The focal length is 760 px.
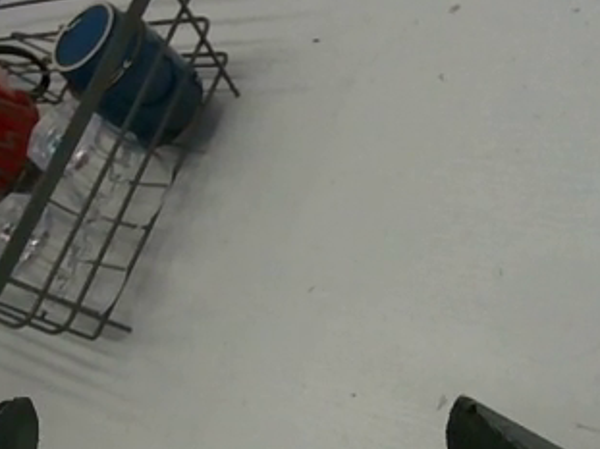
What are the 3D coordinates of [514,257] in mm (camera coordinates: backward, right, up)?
(-354, 97, -16)

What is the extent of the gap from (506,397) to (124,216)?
0.906ft

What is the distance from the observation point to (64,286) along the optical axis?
17.78 inches

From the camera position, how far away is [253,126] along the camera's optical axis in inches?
19.41

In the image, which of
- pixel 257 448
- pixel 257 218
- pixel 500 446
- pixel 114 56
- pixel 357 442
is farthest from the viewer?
pixel 257 218

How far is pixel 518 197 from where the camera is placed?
36.7 cm

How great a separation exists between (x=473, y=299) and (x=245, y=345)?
0.127 metres

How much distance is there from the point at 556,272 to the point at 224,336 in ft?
0.589

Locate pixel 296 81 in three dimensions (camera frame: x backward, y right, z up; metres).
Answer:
(-0.490, -0.003, 0.089)

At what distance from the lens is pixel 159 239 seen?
49.0 centimetres

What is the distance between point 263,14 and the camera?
0.543 m

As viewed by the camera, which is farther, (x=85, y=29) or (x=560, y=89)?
(x=85, y=29)

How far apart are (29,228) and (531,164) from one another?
25.0 centimetres

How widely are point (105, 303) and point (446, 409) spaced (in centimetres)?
24.2

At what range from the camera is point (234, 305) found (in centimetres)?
42.8

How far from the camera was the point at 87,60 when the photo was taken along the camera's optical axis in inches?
17.23

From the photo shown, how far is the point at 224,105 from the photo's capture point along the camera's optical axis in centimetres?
51.8

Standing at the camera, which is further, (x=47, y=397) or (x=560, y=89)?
(x=47, y=397)

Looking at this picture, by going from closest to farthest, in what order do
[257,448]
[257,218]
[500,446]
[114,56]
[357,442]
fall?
[500,446], [357,442], [257,448], [114,56], [257,218]

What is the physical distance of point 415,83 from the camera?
0.437 m

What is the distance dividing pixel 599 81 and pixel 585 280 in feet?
0.337

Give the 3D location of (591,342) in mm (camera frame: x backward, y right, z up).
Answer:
(-316, 119, -49)

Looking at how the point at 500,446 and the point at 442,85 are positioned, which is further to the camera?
the point at 442,85
